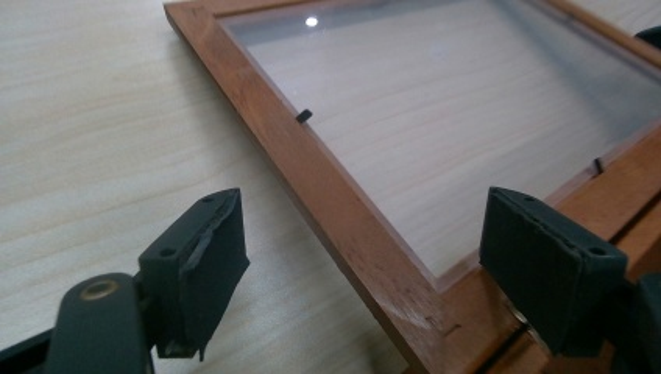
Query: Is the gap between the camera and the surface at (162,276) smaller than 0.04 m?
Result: no
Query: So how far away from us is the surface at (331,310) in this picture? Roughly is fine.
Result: 0.13 m
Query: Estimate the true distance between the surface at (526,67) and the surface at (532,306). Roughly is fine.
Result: 0.22 m
